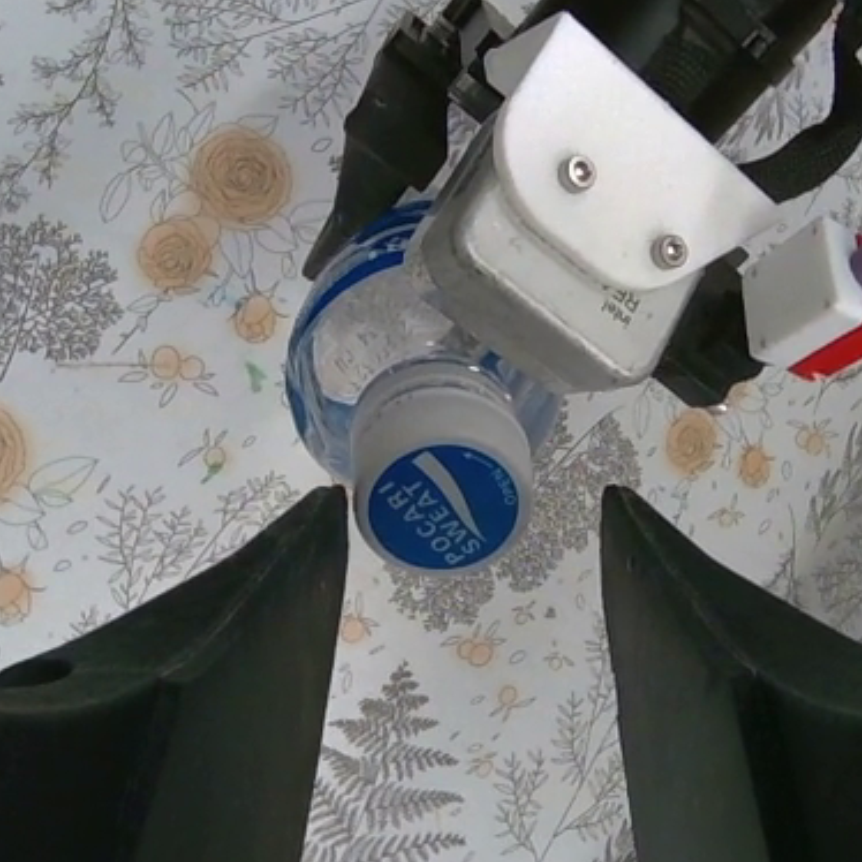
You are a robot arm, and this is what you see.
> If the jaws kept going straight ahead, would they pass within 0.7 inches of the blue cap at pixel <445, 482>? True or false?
True.
